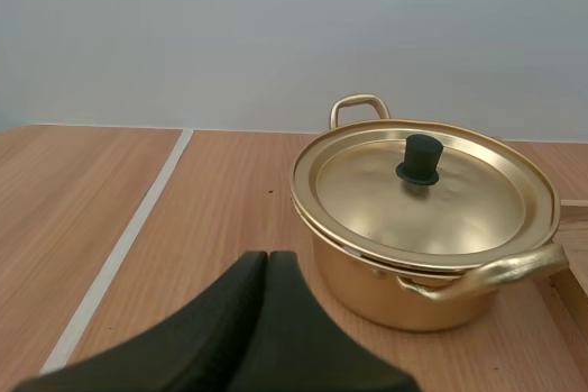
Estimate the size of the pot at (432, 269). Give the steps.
Actual span ≈ 15.9 cm
Opposite edges: (291, 179), (553, 273)
Span in the image = √((553 - 291)² + (273 - 179)²) = 278 px
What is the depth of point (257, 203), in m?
0.384
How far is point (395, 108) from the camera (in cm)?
48.2
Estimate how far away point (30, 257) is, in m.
0.320
